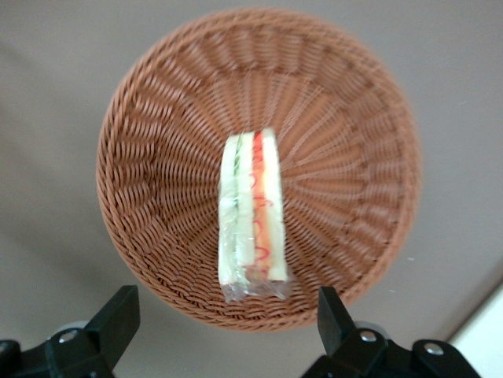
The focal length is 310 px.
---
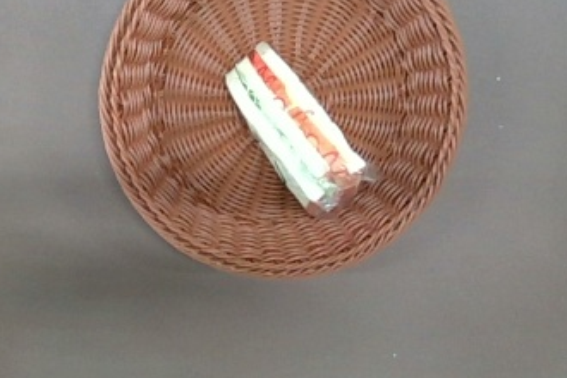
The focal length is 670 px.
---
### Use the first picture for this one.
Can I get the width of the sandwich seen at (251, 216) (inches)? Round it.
2 inches

